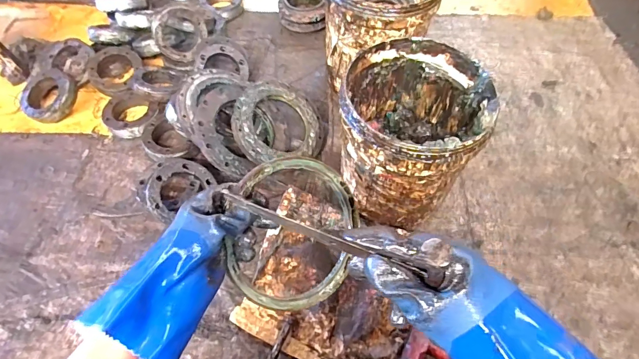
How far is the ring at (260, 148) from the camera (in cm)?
100.8
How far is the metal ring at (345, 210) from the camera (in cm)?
47.9
